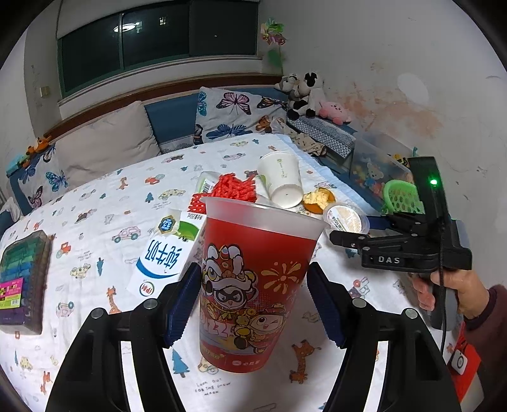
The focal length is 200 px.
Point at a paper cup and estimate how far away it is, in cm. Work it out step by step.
Pixel: (279, 168)
Endpoints: (263, 182), (300, 176)
Span in pixels = √((300 - 263)² + (182 - 176)²) = 37 px
Real span ≈ 5.9 cm
Distance = focal length × real span / span in pixels = 200 × 5.9 / 37 = 31.9 cm
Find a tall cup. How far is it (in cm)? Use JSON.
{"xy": [257, 248], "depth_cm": 8.8}
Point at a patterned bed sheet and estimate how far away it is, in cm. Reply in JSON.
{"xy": [92, 266], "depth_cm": 21.7}
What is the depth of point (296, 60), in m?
1.190
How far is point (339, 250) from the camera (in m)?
0.256
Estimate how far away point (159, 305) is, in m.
0.072
